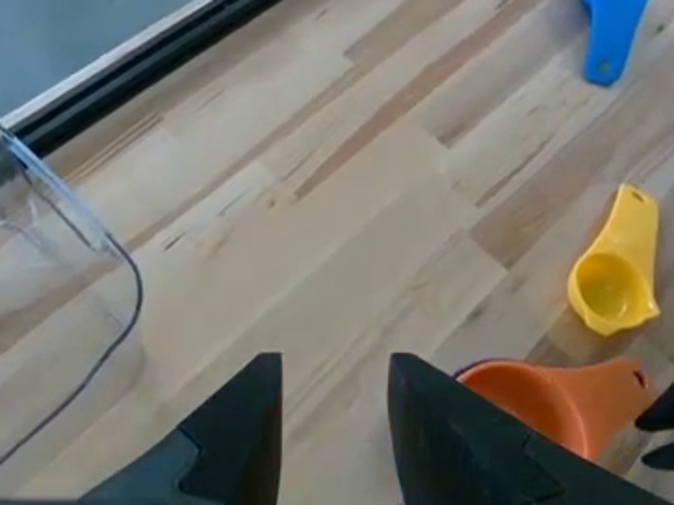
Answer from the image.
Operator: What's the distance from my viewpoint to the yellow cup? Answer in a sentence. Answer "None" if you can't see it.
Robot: The range from the camera to the yellow cup is 41.6 cm.
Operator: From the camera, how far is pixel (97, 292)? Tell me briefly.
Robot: Along the camera's viewing axis, pixel (97, 292) is 36.4 cm out.
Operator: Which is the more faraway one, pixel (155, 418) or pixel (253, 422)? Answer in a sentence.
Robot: In terms of distance to the camera, between pixel (155, 418) and pixel (253, 422) the larger belongs to pixel (155, 418).
